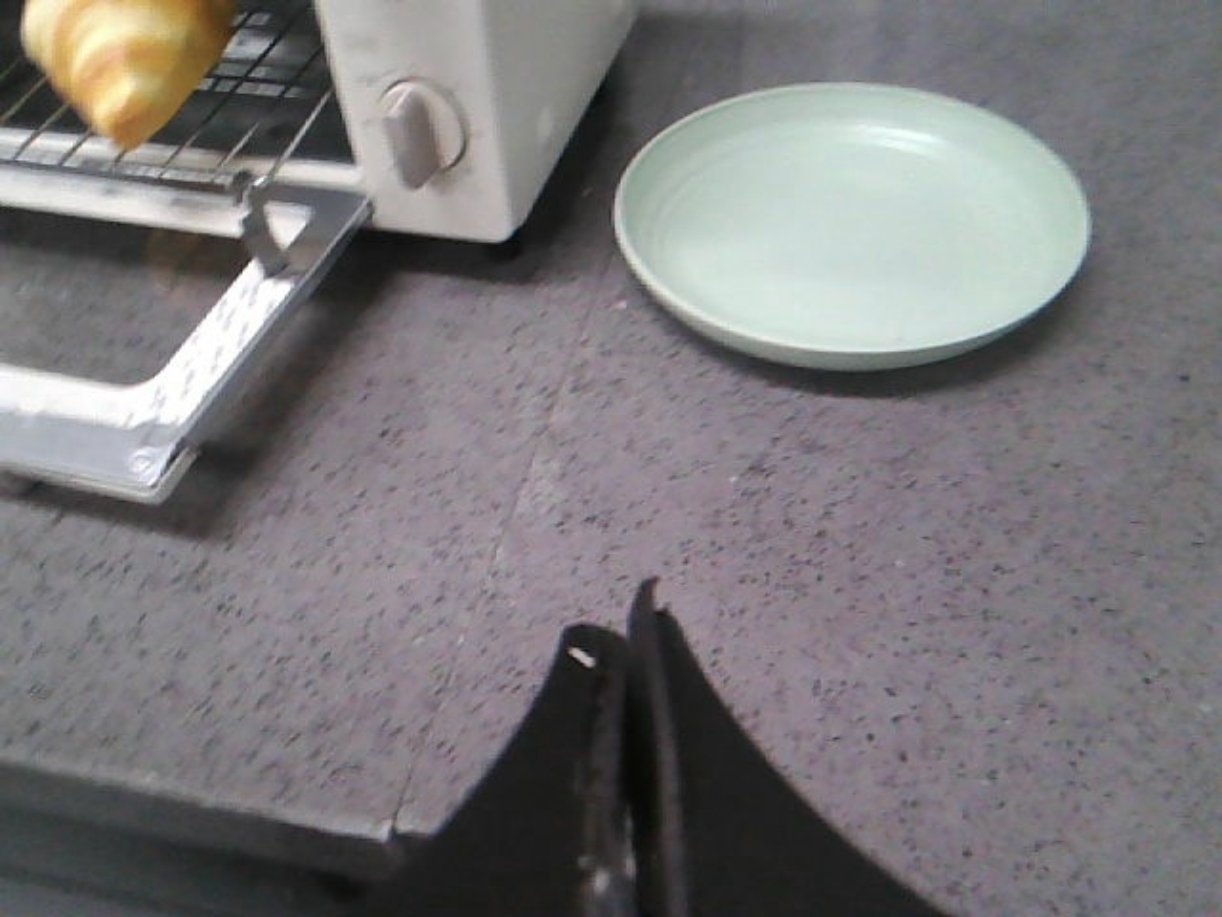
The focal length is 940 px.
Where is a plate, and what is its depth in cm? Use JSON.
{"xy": [821, 224], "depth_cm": 43.5}
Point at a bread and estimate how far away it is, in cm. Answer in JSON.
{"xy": [121, 58], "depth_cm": 36.2}
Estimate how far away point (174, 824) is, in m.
0.292
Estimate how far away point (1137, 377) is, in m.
0.363
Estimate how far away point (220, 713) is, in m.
0.290
